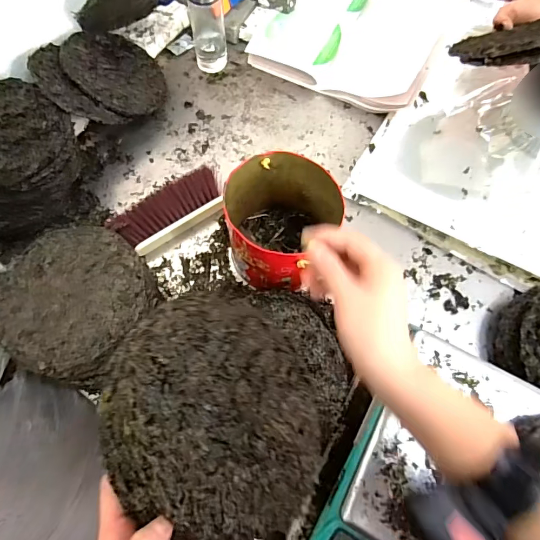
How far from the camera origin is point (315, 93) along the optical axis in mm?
847

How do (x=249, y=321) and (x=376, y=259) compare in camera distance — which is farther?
(x=249, y=321)

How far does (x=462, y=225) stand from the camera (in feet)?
2.405

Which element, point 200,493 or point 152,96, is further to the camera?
point 152,96

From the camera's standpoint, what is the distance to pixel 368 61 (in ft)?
2.753

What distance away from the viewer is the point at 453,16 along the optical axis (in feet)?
2.889

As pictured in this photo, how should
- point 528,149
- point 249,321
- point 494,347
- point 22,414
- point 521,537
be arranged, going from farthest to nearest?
point 528,149, point 494,347, point 22,414, point 249,321, point 521,537

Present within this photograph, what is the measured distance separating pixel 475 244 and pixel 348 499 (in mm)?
486

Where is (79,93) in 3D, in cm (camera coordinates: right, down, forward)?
(-34.1, -31.5, 68.6)

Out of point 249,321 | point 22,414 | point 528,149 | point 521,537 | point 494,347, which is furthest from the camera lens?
point 528,149

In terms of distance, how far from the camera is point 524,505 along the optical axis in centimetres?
27.2

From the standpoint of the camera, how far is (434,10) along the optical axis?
2.933ft

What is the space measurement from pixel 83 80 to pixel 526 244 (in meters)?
0.835

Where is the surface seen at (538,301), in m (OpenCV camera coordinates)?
(0.408, 0.046, 0.647)

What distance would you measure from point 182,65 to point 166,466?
0.837 meters

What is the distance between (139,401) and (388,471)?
30.7 cm

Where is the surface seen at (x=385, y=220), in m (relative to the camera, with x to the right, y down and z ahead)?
(0.212, -0.092, 0.755)

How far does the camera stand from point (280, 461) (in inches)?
13.89

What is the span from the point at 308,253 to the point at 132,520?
239 mm

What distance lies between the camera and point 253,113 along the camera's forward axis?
0.826 meters

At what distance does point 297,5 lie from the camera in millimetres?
877

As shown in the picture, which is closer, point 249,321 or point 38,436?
point 249,321

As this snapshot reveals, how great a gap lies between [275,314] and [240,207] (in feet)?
0.702
